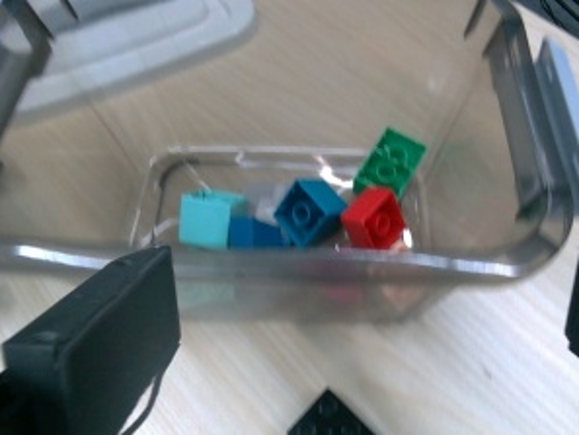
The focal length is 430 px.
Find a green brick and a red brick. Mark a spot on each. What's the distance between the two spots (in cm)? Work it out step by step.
Green brick: pixel (390, 158), depth ≈ 28.7 cm
Red brick: pixel (373, 217), depth ≈ 25.9 cm
Difference across the image ≈ 4.3 cm
Depth difference = 28.7 − 25.9 = 2.8 cm
Total distance = √(difference across the image² + depth difference²) = √(4.3² + 2.8²) = 5.1 cm
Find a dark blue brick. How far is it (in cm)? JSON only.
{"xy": [310, 209], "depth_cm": 26.5}
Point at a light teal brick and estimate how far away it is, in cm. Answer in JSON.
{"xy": [205, 217], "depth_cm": 25.7}
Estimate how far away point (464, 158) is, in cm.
23.1
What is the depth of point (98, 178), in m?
0.259
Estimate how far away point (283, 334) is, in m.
0.256
